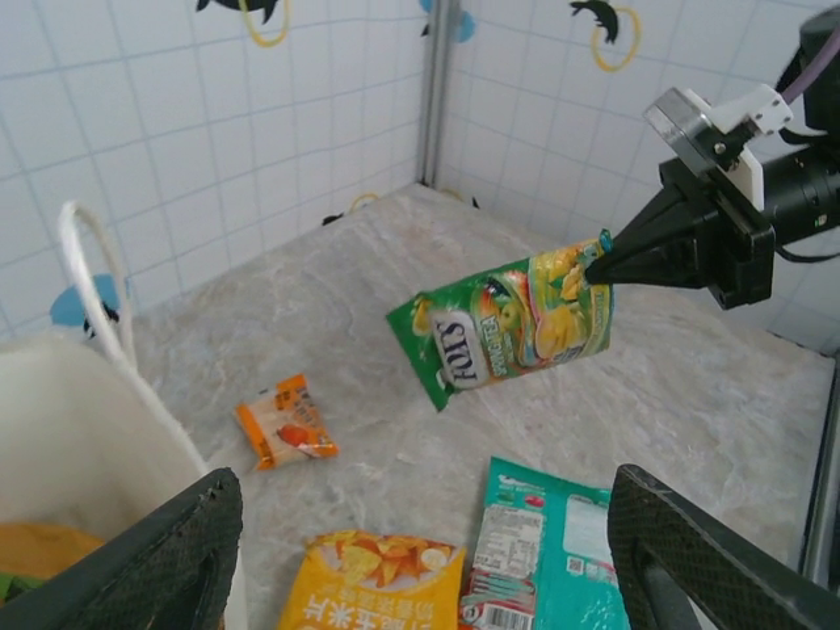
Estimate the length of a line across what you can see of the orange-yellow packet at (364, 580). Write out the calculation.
Actual size ≈ 12.2 cm
Opposite edges: (295, 580), (460, 580)
Size in the image = 460 − 295 = 165 px
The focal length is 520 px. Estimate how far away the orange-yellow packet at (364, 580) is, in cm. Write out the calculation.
Distance from the camera = focal length × actual size ÷ size in the image = 520 × 12.2 ÷ 165 = 38.4 cm
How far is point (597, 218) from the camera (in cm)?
85.5
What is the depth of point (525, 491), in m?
0.458
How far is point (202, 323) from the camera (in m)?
0.629
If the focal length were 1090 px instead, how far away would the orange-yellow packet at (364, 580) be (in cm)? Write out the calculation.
Distance from the camera = focal length × actual size ÷ size in the image = 1090 × 12.2 ÷ 165 = 80.6 cm
